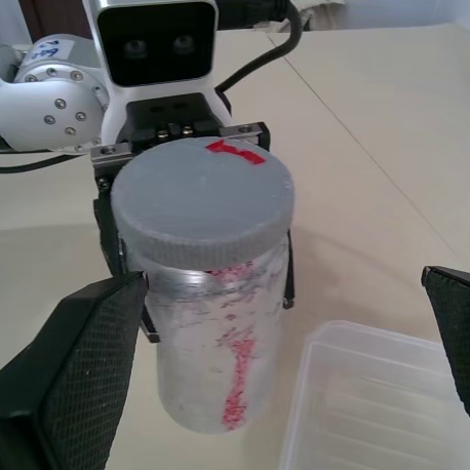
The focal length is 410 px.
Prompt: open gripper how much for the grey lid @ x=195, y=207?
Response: roughly 4.5 centimeters

